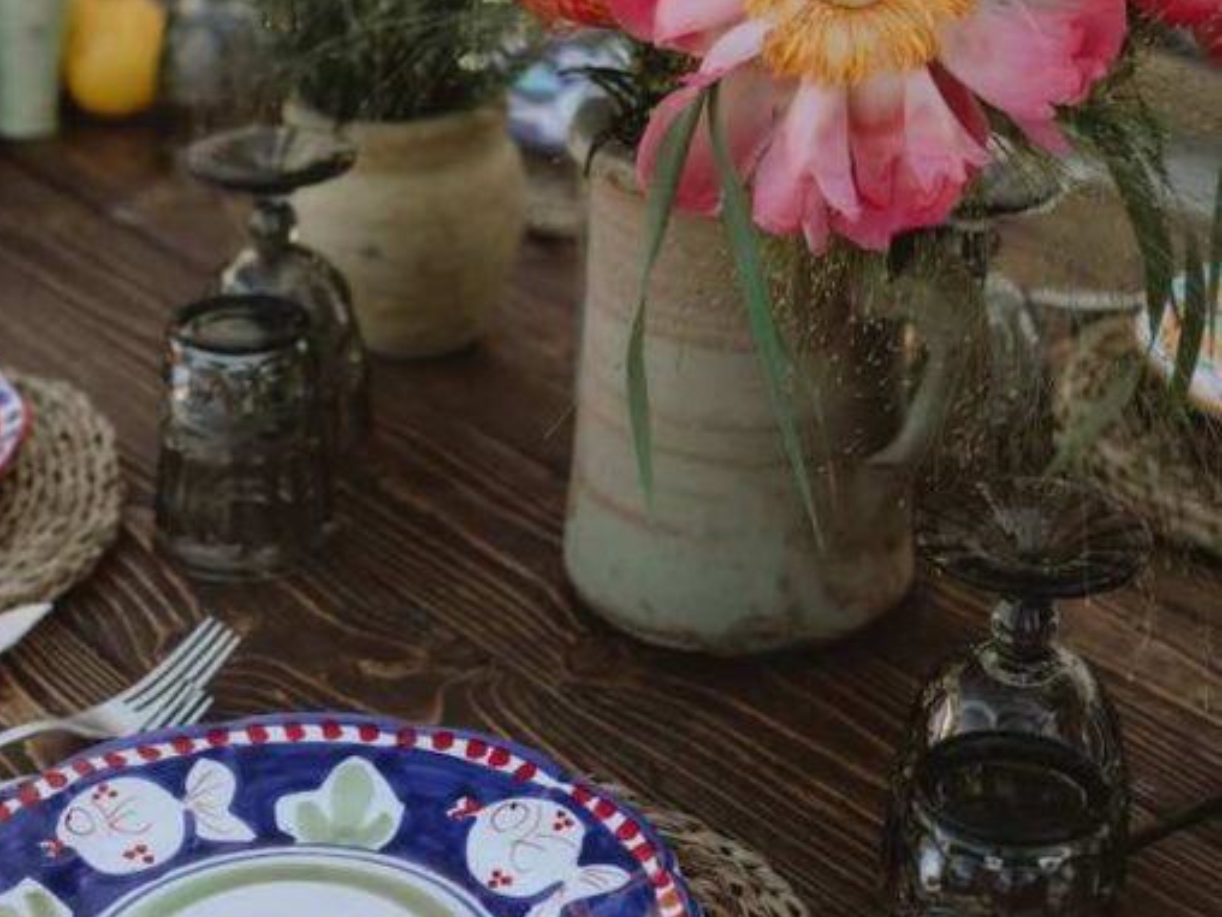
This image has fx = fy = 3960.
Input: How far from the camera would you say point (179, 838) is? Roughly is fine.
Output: 131 cm
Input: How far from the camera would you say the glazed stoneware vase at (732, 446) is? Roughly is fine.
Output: 142 cm
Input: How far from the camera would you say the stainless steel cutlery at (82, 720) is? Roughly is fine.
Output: 141 cm
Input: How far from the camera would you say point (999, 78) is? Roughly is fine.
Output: 117 cm
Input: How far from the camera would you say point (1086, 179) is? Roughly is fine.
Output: 123 cm
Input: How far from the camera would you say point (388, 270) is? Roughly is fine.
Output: 172 cm
